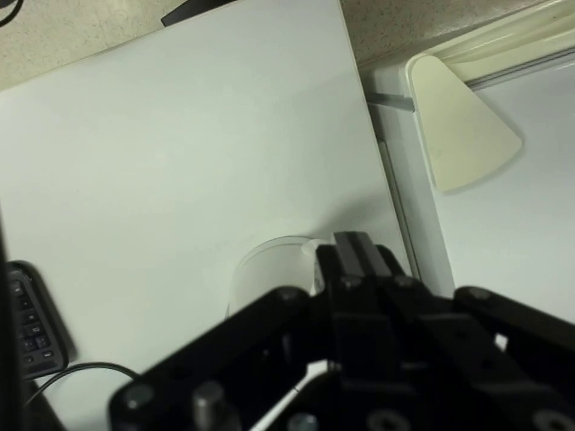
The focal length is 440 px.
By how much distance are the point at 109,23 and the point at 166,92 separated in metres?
0.919

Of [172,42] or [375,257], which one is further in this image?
[172,42]

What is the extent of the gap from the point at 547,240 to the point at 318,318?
0.406 metres

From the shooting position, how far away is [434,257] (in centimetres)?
52.7

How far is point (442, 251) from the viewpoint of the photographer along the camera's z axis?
477 mm

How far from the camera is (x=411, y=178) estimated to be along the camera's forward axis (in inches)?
18.58

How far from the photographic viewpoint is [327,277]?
14.2 cm

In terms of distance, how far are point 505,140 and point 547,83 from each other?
0.056m

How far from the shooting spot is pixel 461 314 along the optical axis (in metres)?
0.108

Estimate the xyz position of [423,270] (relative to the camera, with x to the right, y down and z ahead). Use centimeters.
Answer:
(17.4, 7.0, 57.1)

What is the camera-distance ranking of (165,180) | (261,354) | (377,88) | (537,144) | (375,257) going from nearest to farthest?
(261,354), (375,257), (537,144), (377,88), (165,180)

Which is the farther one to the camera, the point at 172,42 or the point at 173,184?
the point at 173,184

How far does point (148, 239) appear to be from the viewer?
57.6cm

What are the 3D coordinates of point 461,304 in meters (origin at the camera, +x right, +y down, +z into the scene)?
(0.048, 0.025, 0.123)

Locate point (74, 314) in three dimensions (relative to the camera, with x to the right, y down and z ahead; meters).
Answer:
(-0.301, 0.140, 0.610)

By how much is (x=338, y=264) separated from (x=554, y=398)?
0.077 metres

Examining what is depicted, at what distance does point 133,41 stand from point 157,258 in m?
0.272

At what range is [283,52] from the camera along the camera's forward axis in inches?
20.07

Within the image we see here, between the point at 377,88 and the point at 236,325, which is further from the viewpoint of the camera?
the point at 377,88

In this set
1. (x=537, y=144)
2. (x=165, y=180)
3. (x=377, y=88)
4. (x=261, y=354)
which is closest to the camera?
(x=261, y=354)

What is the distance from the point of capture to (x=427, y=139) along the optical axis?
0.393 meters

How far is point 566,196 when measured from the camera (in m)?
0.425

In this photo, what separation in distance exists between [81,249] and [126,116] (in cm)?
19.3
